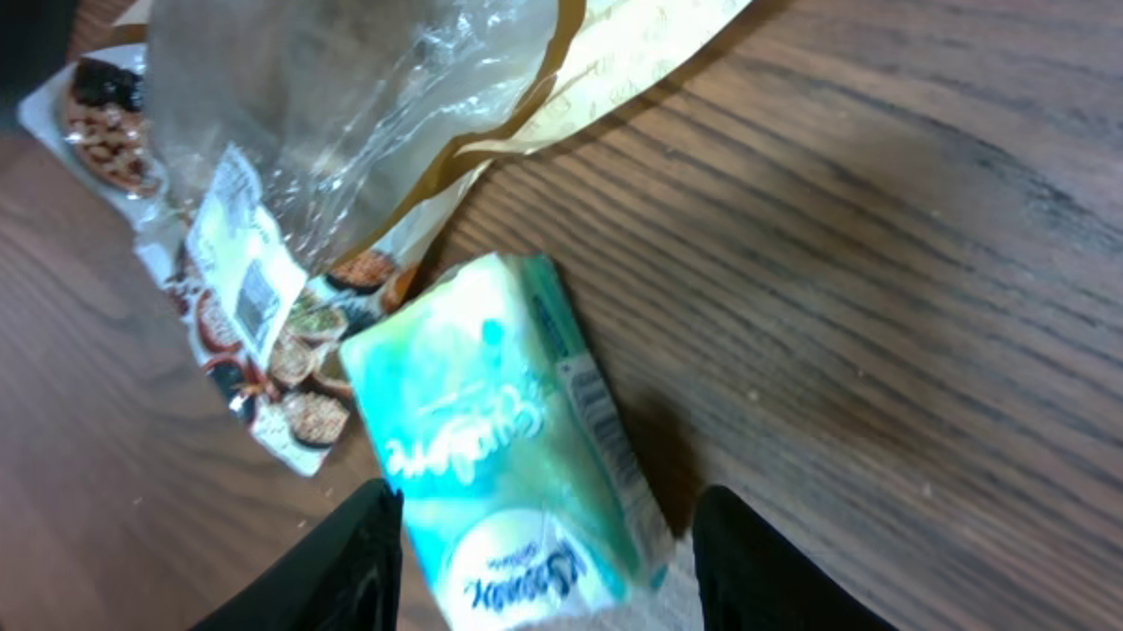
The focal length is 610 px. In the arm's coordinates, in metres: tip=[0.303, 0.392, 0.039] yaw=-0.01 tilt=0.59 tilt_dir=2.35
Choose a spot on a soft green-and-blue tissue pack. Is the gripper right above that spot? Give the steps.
Soft green-and-blue tissue pack: pixel (537, 525)
Spot straight below the gripper: (649, 447)
Gap right in the picture: about -0.017 m
Gap up in the picture: about -0.012 m
Picture right, in the arm's axes = (cos(yaw), sin(yaw)) = (cos(-0.01), sin(-0.01)) = (1.000, -0.010)
Picture up, in the arm's axes = (-sin(yaw), cos(yaw)) = (0.010, 1.000)
Move = gap right * picture right + gap up * picture up = -0.017 * (1.000, -0.010) + (-0.012) * (0.010, 1.000) = (-0.017, -0.012) m
Target = tip + move = (0.303, 0.392) + (-0.017, -0.012) = (0.286, 0.380) m
Distance to move = sqrt((-0.017)^2 + (-0.012)^2) = 0.021 m
Lined up (within 0.02 m)? 0.021 >= 0.02, so no
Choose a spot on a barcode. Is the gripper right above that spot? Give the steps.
Barcode: pixel (259, 302)
Spot straight below the gripper: (649, 447)
Gap right in the picture: about -0.094 m
Gap up in the picture: about 0.031 m
Picture right, in the arm's axes = (cos(yaw), sin(yaw)) = (cos(-0.01), sin(-0.01)) = (1.000, -0.010)
Picture up, in the arm's axes = (-sin(yaw), cos(yaw)) = (0.010, 1.000)
Move = gap right * picture right + gap up * picture up = -0.094 * (1.000, -0.010) + 0.031 * (0.010, 1.000) = (-0.094, 0.032) m
Target = tip + move = (0.303, 0.392) + (-0.094, 0.032) = (0.209, 0.424) m
Distance to move = sqrt((-0.094)^2 + 0.032^2) = 0.099 m
Lined up (within 0.02 m)? 0.099 >= 0.02, so no
